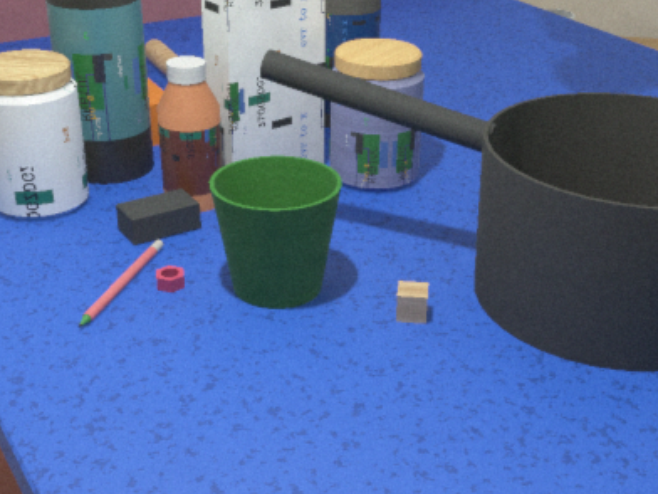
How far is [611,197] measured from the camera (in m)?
0.789

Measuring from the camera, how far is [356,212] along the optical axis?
0.835 meters

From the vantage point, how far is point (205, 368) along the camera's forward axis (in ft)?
2.088

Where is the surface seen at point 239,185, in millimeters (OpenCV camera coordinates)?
(-63, -43, 721)

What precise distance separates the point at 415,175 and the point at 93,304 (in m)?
0.318

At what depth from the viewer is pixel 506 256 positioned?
656mm

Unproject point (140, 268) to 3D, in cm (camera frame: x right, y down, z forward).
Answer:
(-13.7, 1.5, 74.0)

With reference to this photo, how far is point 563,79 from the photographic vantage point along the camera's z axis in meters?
1.138

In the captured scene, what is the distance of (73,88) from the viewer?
2.612ft

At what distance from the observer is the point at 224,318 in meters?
0.689

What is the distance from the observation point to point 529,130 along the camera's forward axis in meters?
0.749

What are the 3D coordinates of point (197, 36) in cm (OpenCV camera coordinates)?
(-16.2, -26.0, 126.6)

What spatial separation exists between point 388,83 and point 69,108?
0.825 feet

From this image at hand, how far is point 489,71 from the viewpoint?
1161mm

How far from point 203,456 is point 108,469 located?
0.170 feet
